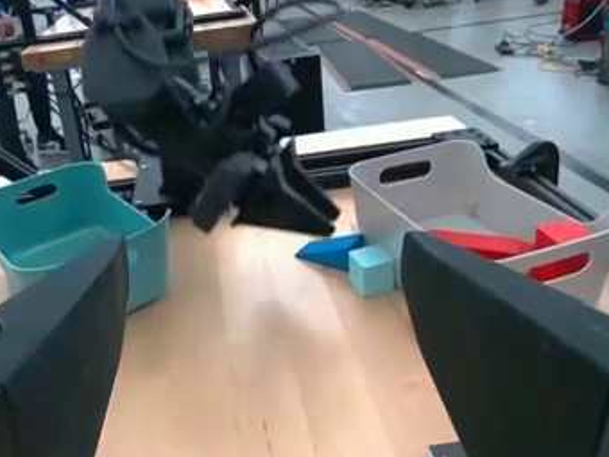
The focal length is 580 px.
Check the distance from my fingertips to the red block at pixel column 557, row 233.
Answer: Around 41.0 centimetres, I'd say.
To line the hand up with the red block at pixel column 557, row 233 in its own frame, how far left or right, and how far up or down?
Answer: It's 24.4 centimetres right and 14.9 centimetres down.
